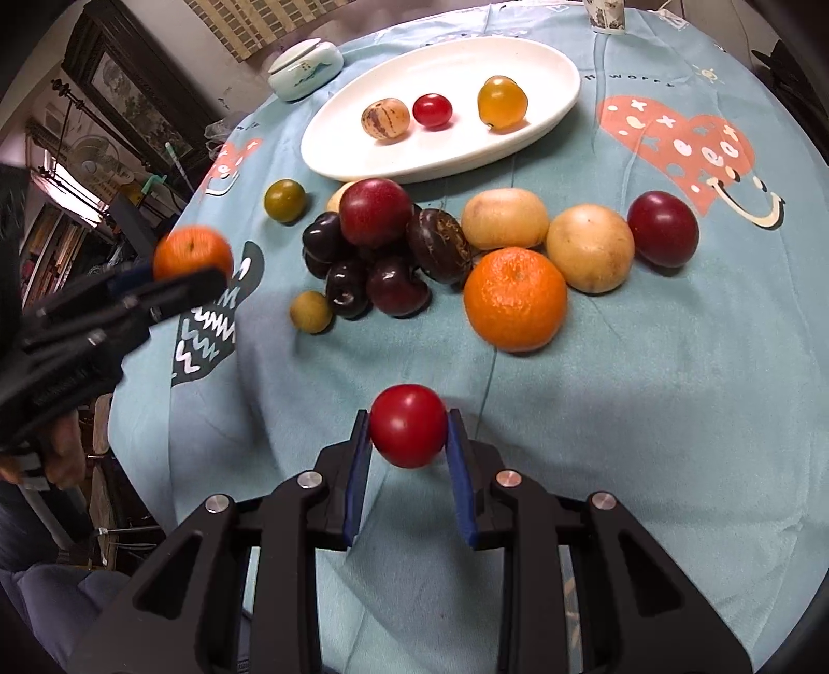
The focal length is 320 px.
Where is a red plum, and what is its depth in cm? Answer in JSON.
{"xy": [375, 211], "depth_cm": 14.3}
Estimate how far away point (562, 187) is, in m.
0.165
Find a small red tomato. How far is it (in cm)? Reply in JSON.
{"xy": [409, 425], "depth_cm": 10.9}
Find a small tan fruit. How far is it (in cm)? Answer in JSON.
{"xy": [311, 310], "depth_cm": 18.1}
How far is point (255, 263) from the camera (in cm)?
24.3
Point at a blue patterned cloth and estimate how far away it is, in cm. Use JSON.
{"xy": [648, 389], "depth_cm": 11.4}
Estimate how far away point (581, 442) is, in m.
0.119
